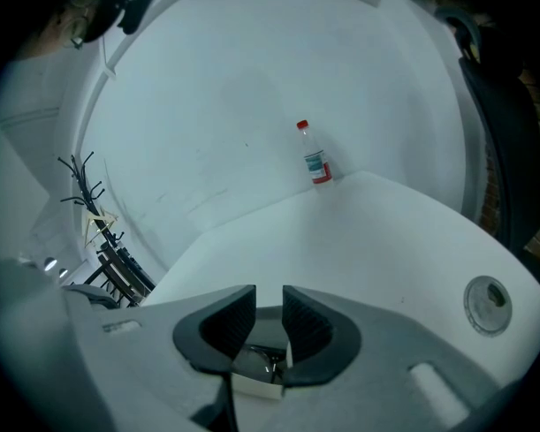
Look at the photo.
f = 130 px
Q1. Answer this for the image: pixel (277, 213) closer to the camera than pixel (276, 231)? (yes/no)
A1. No.

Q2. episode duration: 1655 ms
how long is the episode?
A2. 1655 ms

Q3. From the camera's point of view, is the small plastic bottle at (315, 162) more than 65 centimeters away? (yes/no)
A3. No.

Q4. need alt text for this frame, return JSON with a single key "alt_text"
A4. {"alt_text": "Wrist camera view of a white table against a pale wall, with gripper fingers in the foreground and a coat stand off to the left"}

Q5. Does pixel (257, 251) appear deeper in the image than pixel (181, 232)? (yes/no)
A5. No.

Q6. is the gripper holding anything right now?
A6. No, there's nothing held between the fingers.

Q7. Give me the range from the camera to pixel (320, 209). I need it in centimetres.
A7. I'd estimate 36.1 centimeters.

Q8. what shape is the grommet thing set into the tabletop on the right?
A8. It's round, like a disc.

